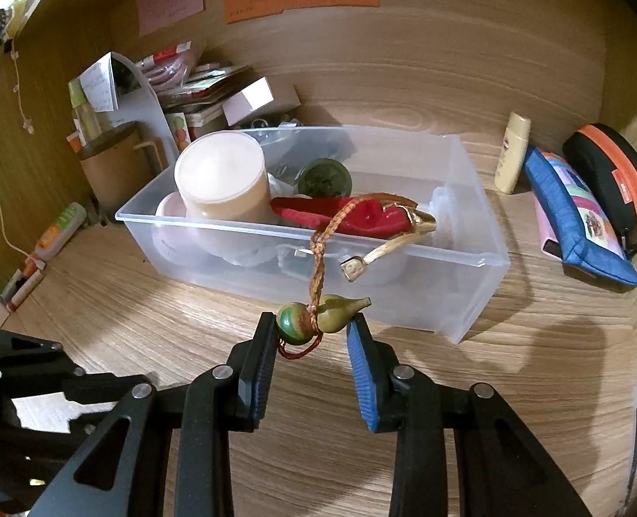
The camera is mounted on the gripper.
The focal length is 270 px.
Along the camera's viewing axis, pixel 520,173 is 27.3 centimeters out.
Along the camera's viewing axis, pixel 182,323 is 18.1 centimeters out.
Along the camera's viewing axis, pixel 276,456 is 11.6 centimeters out.
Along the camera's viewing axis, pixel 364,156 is 24.7 centimeters out.
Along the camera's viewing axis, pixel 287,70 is 29.1 centimeters out.
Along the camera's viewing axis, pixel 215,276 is 18.6 centimeters out.
